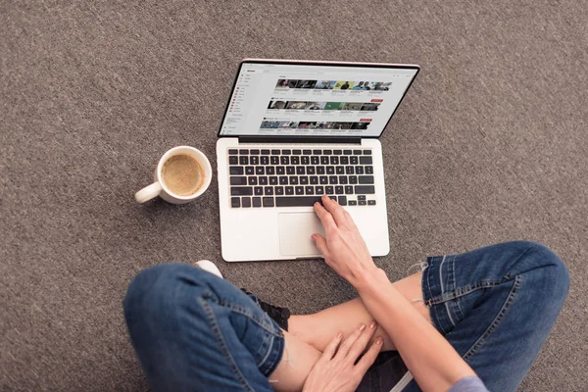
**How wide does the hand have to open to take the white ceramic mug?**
About 0.09 m.

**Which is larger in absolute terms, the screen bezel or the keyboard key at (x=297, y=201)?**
The screen bezel.

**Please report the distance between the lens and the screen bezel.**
About 1.50 m.

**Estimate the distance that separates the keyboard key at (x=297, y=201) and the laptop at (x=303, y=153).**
About 0.09 m.

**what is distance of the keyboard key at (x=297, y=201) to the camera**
About 1.69 m.

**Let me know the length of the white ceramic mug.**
About 0.14 m.

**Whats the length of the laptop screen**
About 0.32 m.

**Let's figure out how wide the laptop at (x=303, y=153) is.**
About 0.35 m.

